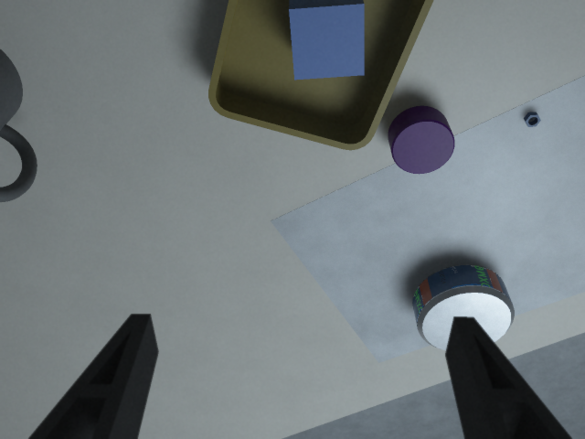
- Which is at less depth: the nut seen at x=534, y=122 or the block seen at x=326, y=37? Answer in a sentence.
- Depth-wise, of the nut seen at x=534, y=122 and the block seen at x=326, y=37, the nearer is the block.
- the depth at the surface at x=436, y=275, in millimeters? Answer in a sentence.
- The range from the camera to the surface at x=436, y=275 is 503 mm.
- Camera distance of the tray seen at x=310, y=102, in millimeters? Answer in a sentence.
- Seen from the camera, the tray seen at x=310, y=102 lies at a depth of 410 mm.
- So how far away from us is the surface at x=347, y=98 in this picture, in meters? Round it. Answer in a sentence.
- From the viewpoint of this photo, the surface at x=347, y=98 is 0.41 m away.
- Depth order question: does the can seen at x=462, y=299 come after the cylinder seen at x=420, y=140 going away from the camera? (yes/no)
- Yes
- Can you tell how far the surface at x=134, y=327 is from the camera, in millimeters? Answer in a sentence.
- Relative to the camera, the surface at x=134, y=327 sits at a depth of 110 mm.
